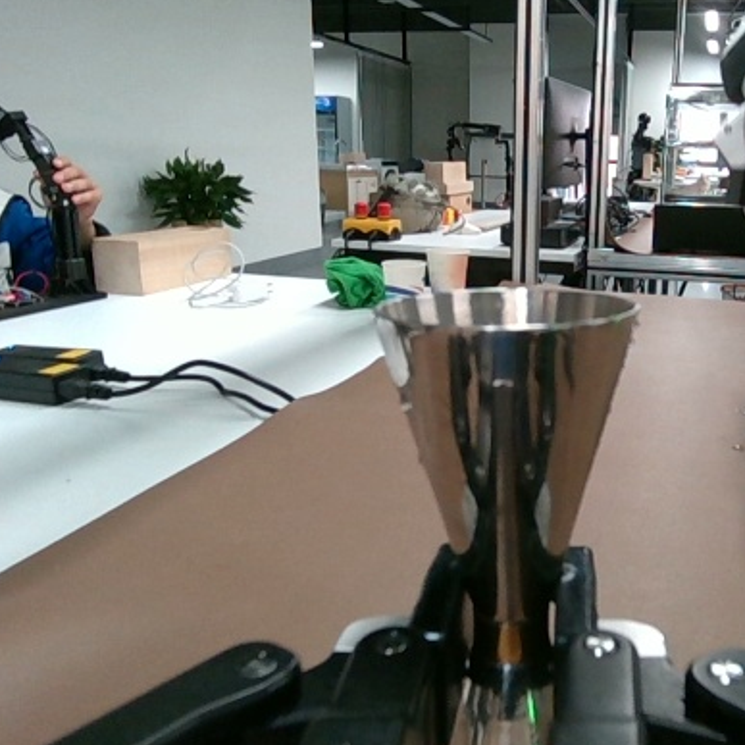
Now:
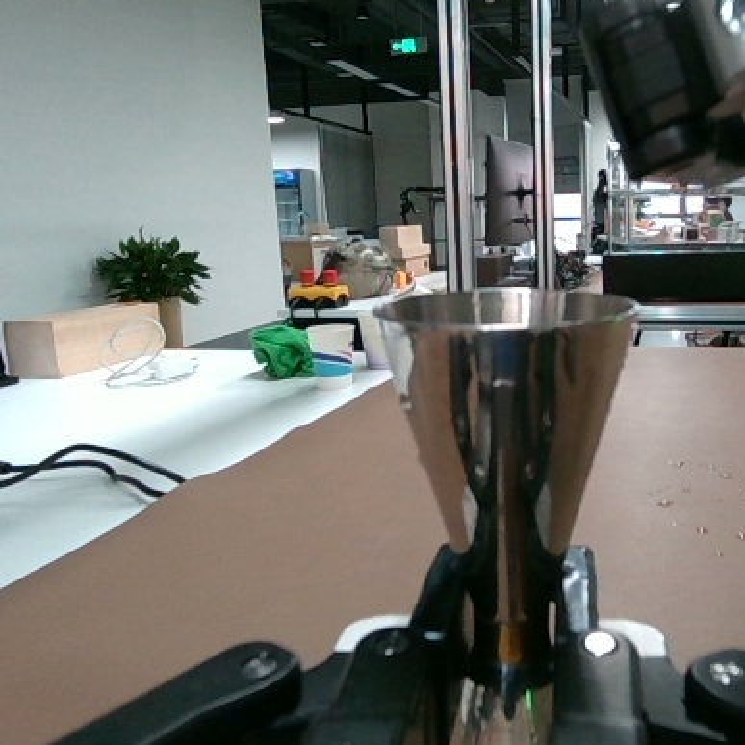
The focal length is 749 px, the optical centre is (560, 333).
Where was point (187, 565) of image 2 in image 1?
[315, 473]
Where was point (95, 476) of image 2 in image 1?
[205, 390]
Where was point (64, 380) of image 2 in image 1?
[148, 297]
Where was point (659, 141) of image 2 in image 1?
moved
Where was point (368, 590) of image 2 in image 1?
hidden
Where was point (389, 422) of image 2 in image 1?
hidden
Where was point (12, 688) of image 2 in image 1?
[198, 564]
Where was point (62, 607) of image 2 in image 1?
[216, 502]
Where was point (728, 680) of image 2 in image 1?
on the gripper
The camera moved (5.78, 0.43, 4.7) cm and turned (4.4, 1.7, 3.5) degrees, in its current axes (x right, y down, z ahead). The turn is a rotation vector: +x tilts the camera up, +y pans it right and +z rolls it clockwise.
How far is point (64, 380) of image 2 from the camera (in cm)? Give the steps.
Match in image 1: (148, 297)
Lens distortion: small
Without the rotation = (148, 297) rotated by (-4.4, -1.7, -3.5) degrees = (119, 381)
Disparity in x = 119 - 64 = 55 px
Pixels from centre = 119 - 560 = -441 px
Depth = (focal length · move right - pixels from centre · move ahead) / disparity = (749 · 5.78 - (-441) · 4.7) / 55 = (4329.22 - (-2072.7)) / 55 = 6401.92 / 55 = 116.4 cm
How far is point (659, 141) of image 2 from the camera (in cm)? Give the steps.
Match in image 1: it moved, so can't triangulate
Estimated depth ≈ 17.8 cm
